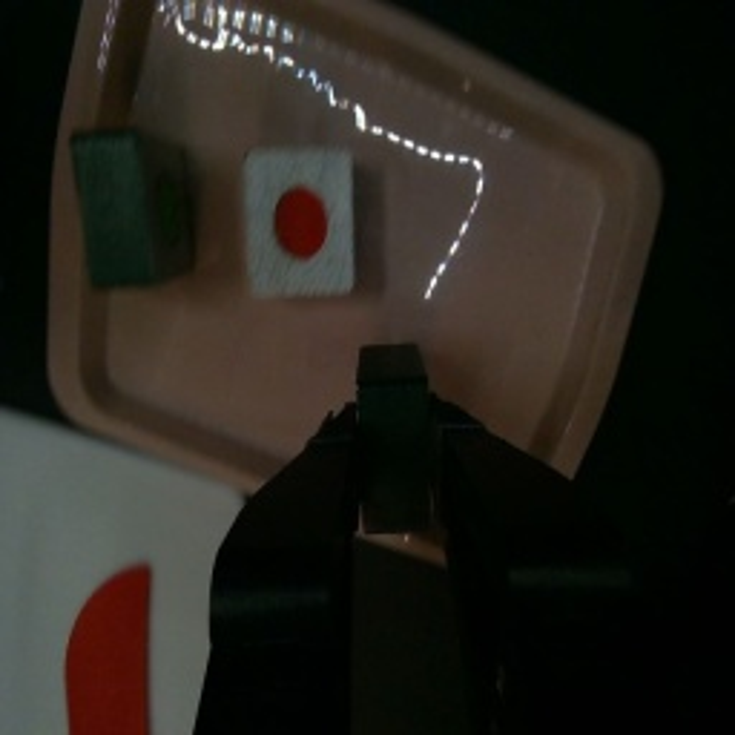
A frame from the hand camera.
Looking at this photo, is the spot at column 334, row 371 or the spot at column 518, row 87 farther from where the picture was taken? the spot at column 334, row 371
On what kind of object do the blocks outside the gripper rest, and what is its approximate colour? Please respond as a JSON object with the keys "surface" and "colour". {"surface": "tray", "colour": "pink"}
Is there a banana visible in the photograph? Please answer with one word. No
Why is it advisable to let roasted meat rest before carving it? Resting helps the meat retain its juices when it is carved.
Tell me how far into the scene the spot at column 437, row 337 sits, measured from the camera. roughly 0.187 metres
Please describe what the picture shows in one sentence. In a dimly lit scene, a black gripper holds a dark block over a pinkish tray containing a white block with a red circle and a dark green block, while a white surface with a red shape is partly visible at the lower left.
